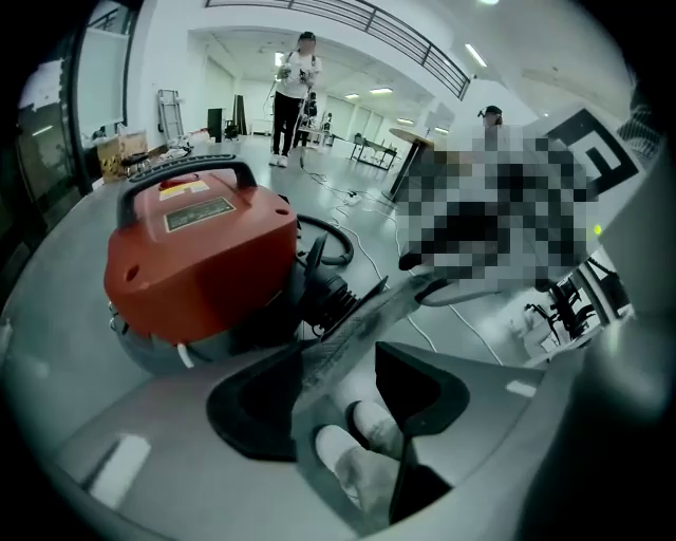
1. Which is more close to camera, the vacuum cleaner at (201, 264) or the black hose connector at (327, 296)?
the vacuum cleaner
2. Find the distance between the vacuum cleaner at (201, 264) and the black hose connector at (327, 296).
10.1 cm
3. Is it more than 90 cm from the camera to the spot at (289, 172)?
yep
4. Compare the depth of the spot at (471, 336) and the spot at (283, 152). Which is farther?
the spot at (283, 152)
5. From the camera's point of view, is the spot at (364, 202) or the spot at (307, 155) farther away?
the spot at (307, 155)
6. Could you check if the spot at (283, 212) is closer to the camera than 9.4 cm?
nope
